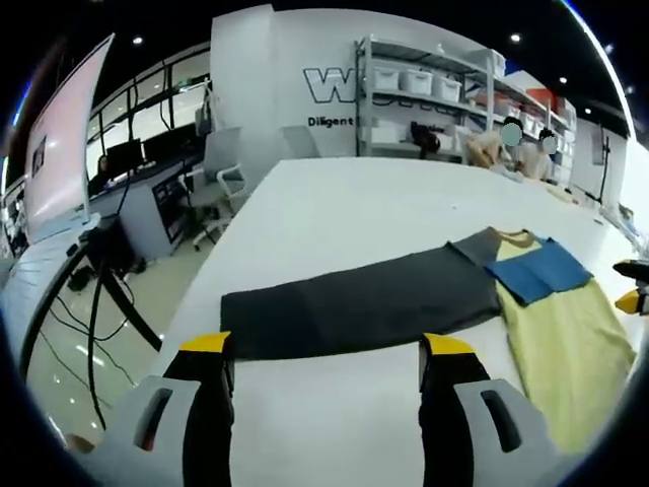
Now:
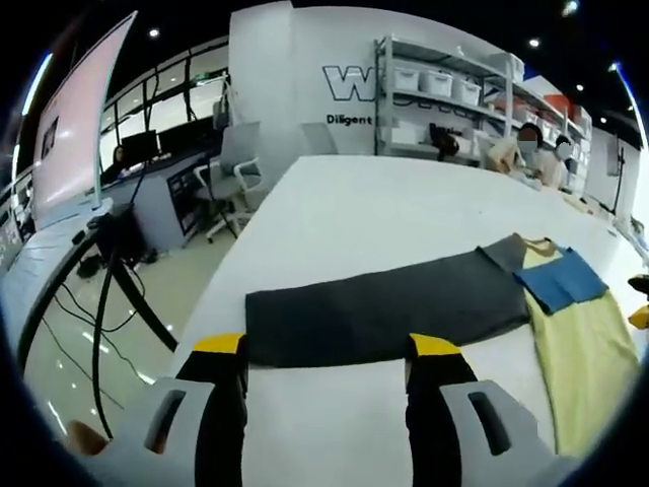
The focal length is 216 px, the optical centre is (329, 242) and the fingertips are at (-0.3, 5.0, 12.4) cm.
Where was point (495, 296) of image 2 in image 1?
[463, 290]
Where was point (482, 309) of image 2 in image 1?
[447, 304]
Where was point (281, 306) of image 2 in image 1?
[254, 306]
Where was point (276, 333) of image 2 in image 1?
[251, 329]
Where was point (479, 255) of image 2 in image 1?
[448, 250]
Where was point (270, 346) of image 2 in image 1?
[251, 344]
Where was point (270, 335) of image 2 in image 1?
[248, 333]
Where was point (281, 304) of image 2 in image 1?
[255, 304]
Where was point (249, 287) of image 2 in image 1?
[226, 289]
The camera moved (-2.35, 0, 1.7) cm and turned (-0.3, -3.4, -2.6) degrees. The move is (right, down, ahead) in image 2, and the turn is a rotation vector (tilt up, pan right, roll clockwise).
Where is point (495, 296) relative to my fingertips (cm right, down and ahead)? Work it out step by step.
Same point in image 1: (463, 290)
Lens distortion: too large to triangulate
Estimated depth: about 19.1 cm
Right of the camera: about 19.3 cm
Down from the camera: about 6.3 cm
Offset = (right, down, depth) - fingertips = (19.3, 6.3, 19.1) - (-0.3, 5.0, 12.4) = (19.6, 1.3, 6.7) cm
Between the fingers? no
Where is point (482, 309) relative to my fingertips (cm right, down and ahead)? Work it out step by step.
Same point in image 1: (447, 304)
Lens distortion: too large to triangulate
Estimated depth: about 18.0 cm
Right of the camera: about 16.3 cm
Down from the camera: about 7.2 cm
Offset = (right, down, depth) - fingertips = (16.3, 7.2, 18.0) - (-0.3, 5.0, 12.4) = (16.6, 2.2, 5.6) cm
Between the fingers? no
